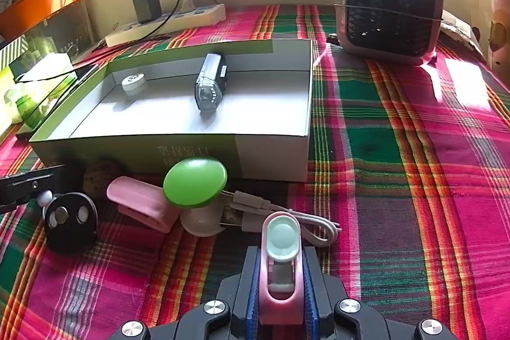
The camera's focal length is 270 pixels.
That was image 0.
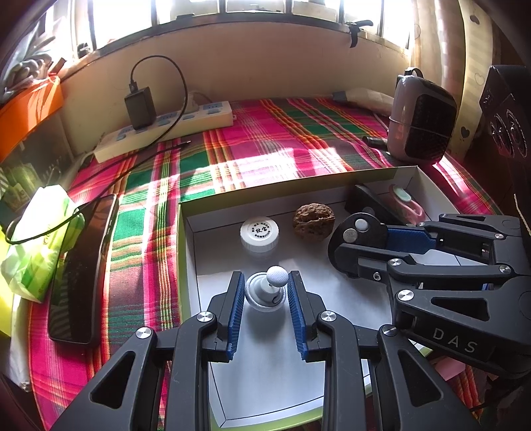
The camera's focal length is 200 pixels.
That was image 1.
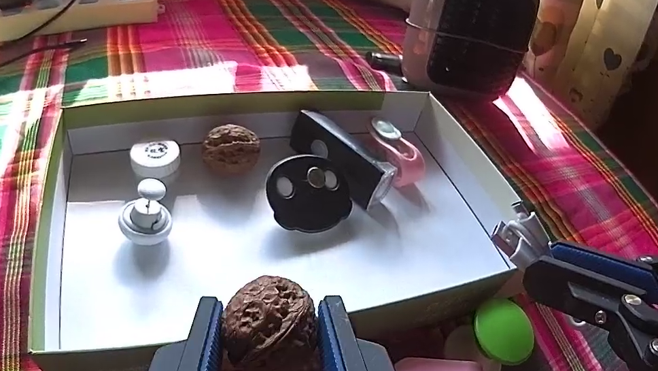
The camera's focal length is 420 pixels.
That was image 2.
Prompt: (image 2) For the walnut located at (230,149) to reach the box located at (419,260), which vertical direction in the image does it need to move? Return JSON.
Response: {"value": "down"}

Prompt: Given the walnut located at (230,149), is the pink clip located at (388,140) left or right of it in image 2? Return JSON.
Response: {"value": "right"}

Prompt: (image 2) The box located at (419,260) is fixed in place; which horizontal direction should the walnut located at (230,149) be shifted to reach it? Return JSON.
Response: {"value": "right"}

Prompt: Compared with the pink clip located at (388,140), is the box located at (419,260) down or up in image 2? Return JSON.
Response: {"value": "down"}

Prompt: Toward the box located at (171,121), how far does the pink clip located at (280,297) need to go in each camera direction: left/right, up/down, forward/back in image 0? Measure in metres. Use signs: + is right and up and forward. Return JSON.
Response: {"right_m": -0.092, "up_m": 0.099, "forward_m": 0.112}

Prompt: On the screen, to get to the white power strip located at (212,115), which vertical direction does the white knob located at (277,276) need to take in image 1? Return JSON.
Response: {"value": "up"}

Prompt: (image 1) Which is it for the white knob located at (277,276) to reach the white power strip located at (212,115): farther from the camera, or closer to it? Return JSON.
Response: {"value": "farther"}

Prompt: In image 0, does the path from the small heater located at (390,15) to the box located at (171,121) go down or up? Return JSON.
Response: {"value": "down"}

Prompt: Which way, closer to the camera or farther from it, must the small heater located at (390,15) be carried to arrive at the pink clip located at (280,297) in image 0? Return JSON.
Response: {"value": "closer"}

